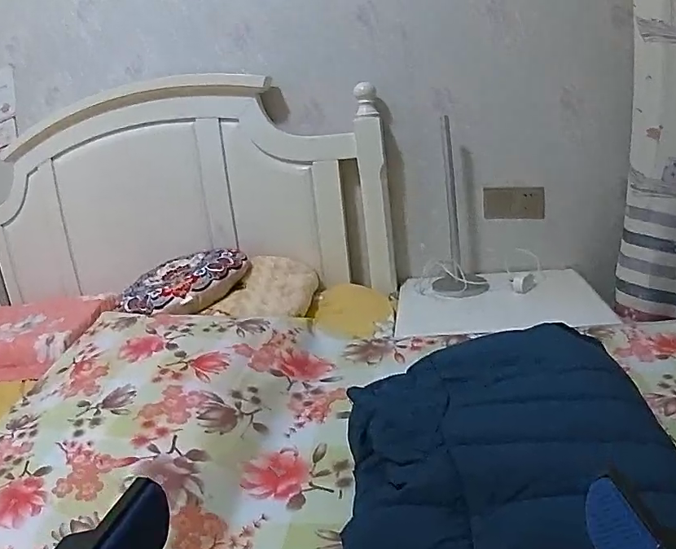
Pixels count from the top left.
Which is the far one, point (551, 127) or point (665, 117)?
Point (551, 127)
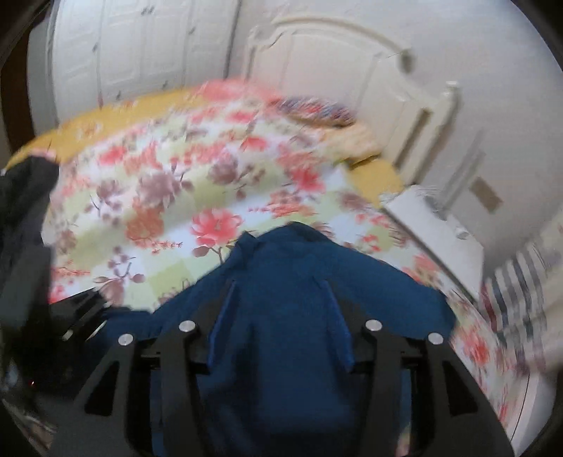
Which is the far one, point (280, 168) or point (315, 238)?
Point (280, 168)
